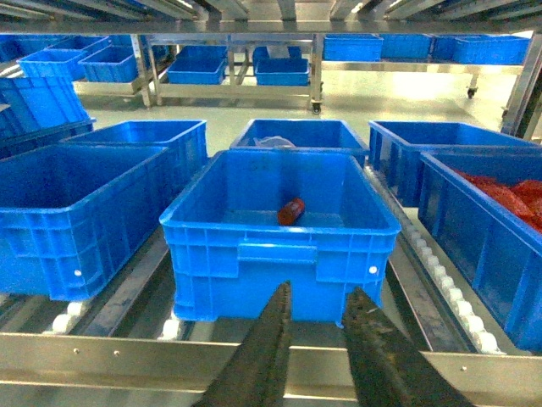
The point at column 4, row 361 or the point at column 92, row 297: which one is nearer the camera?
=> the point at column 4, row 361
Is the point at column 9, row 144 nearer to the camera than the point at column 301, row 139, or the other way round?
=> the point at column 9, row 144
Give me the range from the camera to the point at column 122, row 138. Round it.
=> 1.24 metres
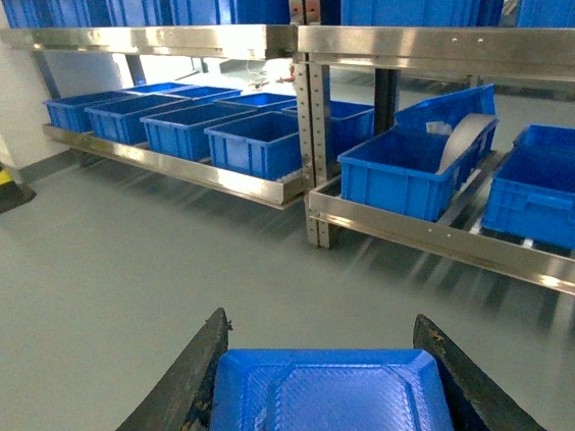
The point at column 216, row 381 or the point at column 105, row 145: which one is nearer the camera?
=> the point at column 216, row 381
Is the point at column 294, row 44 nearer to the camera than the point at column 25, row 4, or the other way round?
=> the point at column 294, row 44
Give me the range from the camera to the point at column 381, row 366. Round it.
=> 0.07 metres
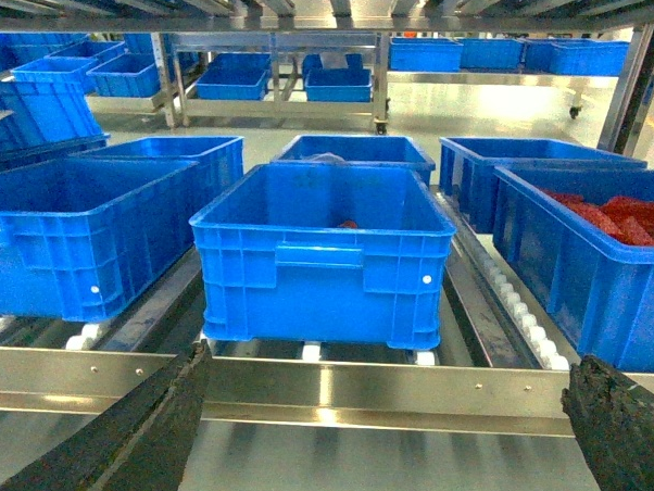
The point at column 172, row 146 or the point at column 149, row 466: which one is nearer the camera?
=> the point at column 149, row 466
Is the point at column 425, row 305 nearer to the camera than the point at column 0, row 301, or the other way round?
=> the point at column 425, row 305
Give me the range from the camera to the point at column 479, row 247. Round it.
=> 0.94 metres
